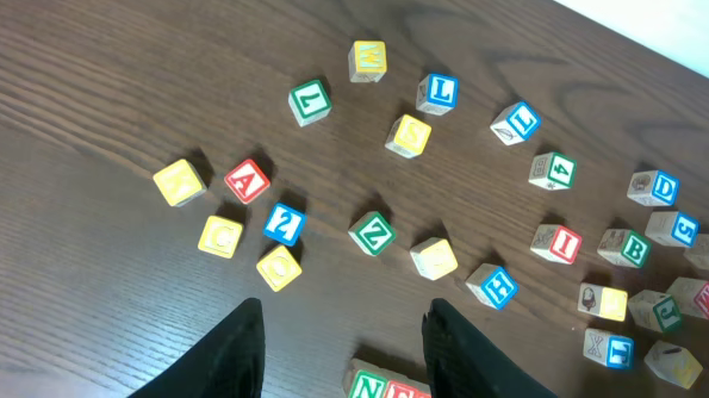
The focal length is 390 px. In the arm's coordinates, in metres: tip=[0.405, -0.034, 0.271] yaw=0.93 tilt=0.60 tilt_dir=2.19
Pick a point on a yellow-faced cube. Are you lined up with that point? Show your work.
Yellow-faced cube: pixel (279, 267)
Spot straight below the gripper: (280, 253)
Error right in the image ≈ 0.000 m
Error up in the image ≈ -0.011 m
Image right, in the arm's axes = (cos(yaw), sin(yaw)) = (cos(0.93), sin(0.93)) = (0.598, 0.802)
Image up, in the arm's axes = (-sin(yaw), cos(yaw)) = (-0.802, 0.598)
Move = error right × image right + error up × image up = 0.000 × (0.598, 0.802) + (-0.011) × (-0.802, 0.598) = (0.009, -0.007) m
Goal = tip + move = (0.405, -0.034) + (0.009, -0.007) = (0.414, -0.041) m
Length of the move = √(0.009² + (-0.007)²) = 0.011 m
Lined up (within 0.02 m)? 0.011 < 0.02, so yes
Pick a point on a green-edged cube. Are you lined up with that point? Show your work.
Green-edged cube: pixel (310, 105)
Spot straight below the gripper: (280, 253)
Error right in the image ≈ 0.023 m
Error up in the image ≈ 0.133 m
Image right, in the arm's axes = (cos(yaw), sin(yaw)) = (cos(0.93), sin(0.93)) = (0.598, 0.802)
Image up, in the arm's axes = (-sin(yaw), cos(yaw)) = (-0.802, 0.598)
Move = error right × image right + error up × image up = 0.023 × (0.598, 0.802) + 0.133 × (-0.802, 0.598) = (-0.093, 0.098) m
Goal = tip + move = (0.405, -0.034) + (-0.093, 0.098) = (0.312, 0.064) m
Length of the move = √((-0.093)² + 0.098²) = 0.135 m
Lined up (within 0.02 m)? 0.135 ≥ 0.02, so no
